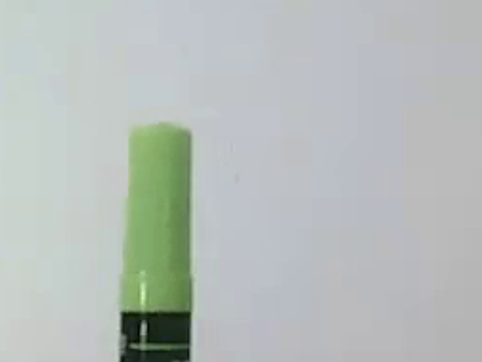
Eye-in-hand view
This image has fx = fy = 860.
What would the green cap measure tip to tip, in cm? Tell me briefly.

Somewhere around 2.9 cm.

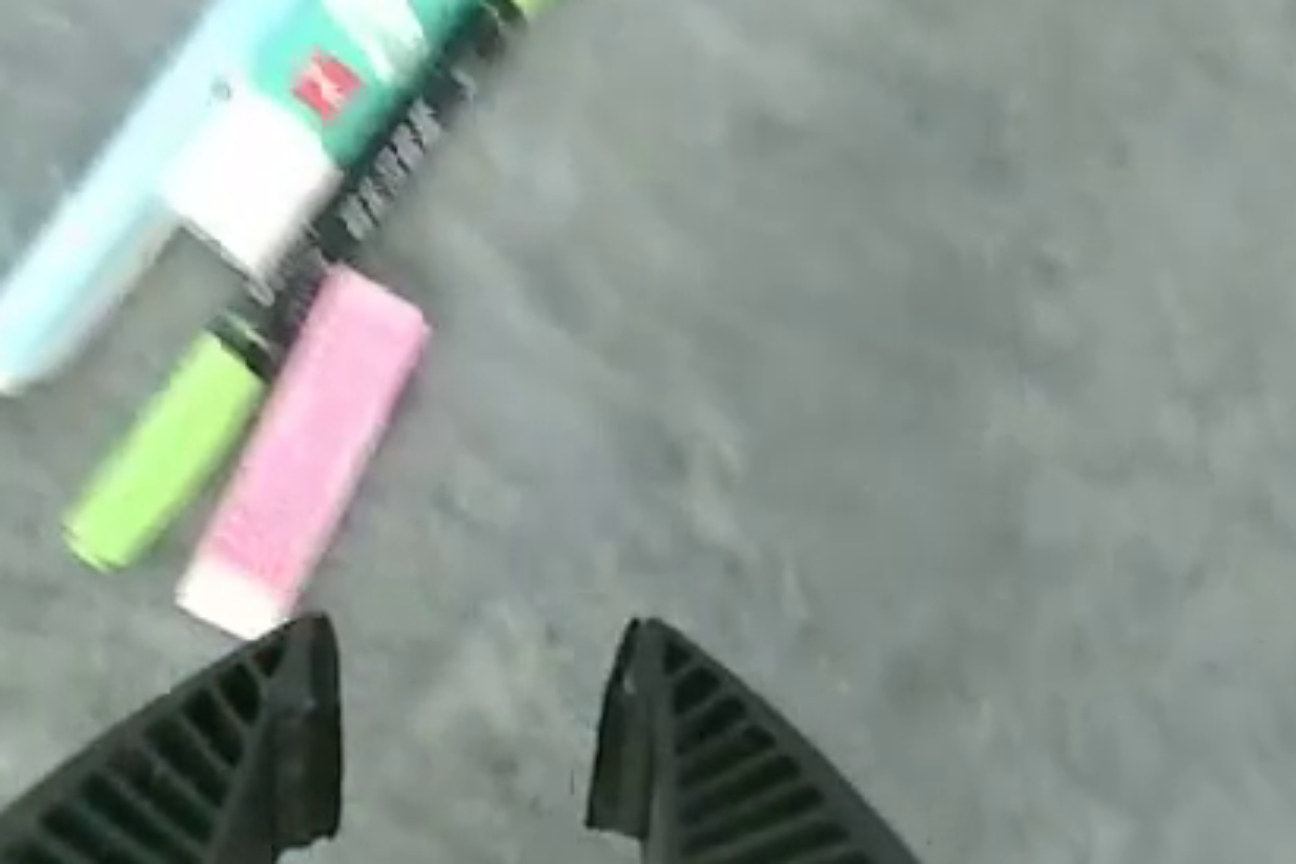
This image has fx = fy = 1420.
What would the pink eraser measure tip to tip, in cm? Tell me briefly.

Somewhere around 5.9 cm.

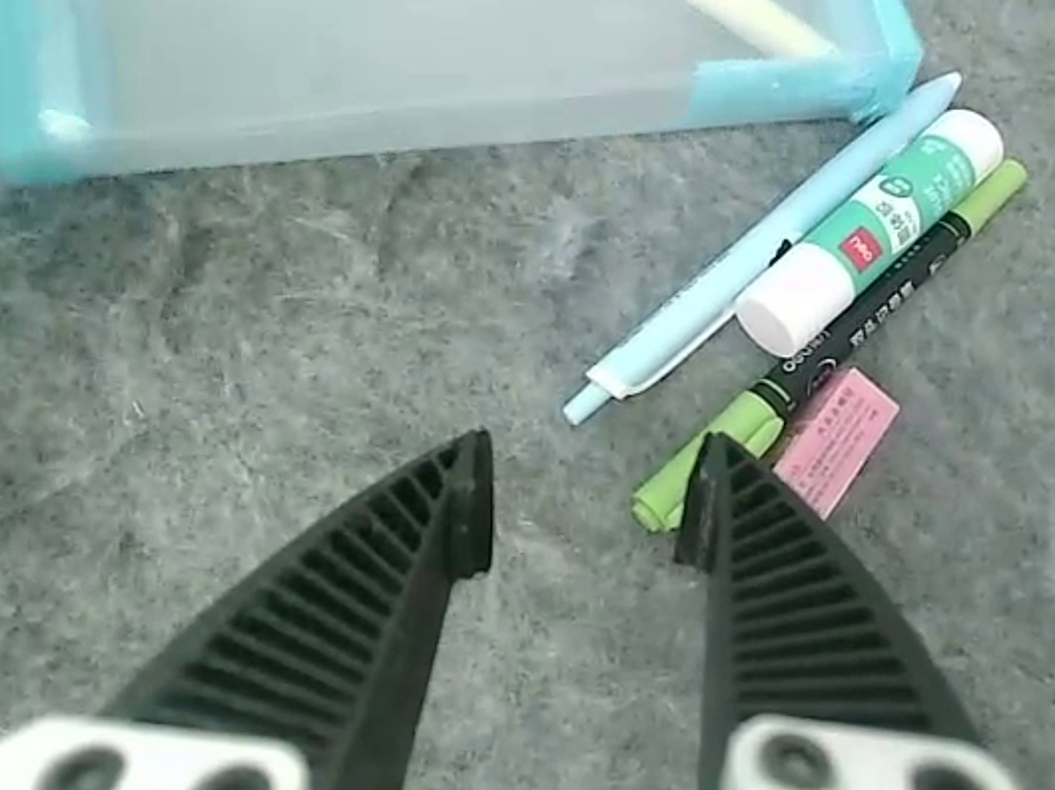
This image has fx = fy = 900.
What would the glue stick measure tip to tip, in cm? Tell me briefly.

Somewhere around 8.5 cm.

